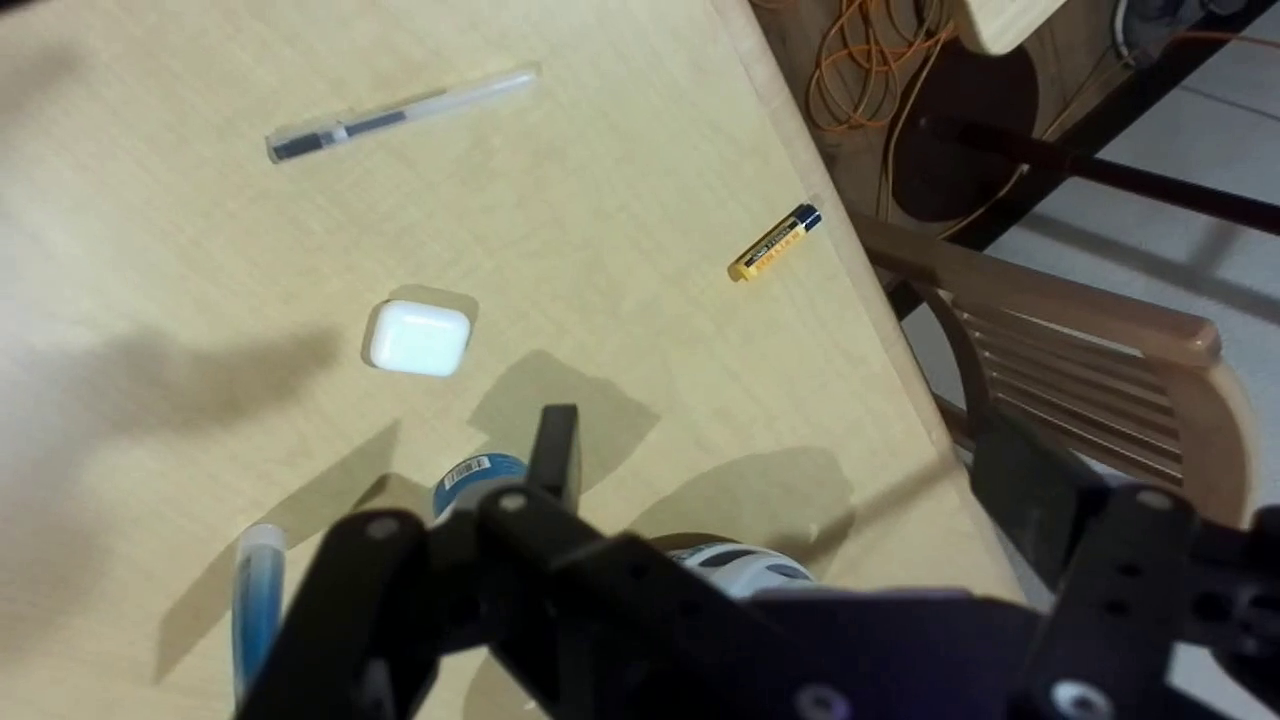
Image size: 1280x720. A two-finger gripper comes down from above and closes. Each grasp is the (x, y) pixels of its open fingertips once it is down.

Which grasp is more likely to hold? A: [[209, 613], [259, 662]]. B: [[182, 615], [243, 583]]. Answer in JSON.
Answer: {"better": "A", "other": "misses"}

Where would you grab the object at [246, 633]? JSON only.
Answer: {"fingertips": [[211, 610], [292, 640]]}

